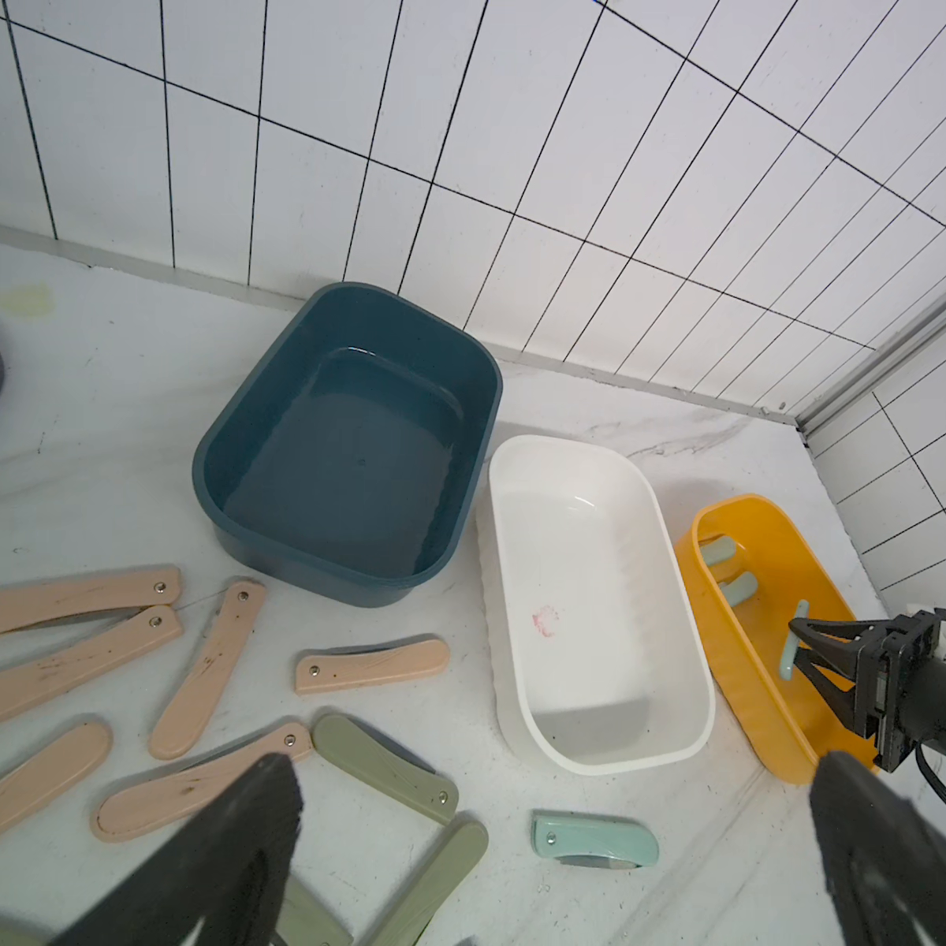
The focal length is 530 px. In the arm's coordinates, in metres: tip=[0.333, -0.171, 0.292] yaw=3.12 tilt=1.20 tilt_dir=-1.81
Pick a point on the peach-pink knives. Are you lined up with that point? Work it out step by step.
Peach-pink knives: at (54, 601)
Going straight down, the gripper lands at: (297, 880)
Error right in the picture ~ -0.157 m
Error up in the picture ~ 0.112 m
Picture right, in the arm's axes = (cos(yaw), sin(yaw)) = (cos(3.12), sin(3.12)) = (-1.000, 0.022)
Picture up, in the arm's axes = (-sin(yaw), cos(yaw)) = (-0.022, -1.000)
Move = error right * picture right + error up * picture up = -0.157 * (-1.000, 0.022) + 0.112 * (-0.022, -1.000) = (0.155, -0.115) m
New position = tip + move = (0.333, -0.171) + (0.155, -0.115) = (0.488, -0.286) m
Length of the move = sqrt(0.155**2 + (-0.115)**2) = 0.193 m
Lined up (within 0.02 m)? 0.193 >= 0.02, so no
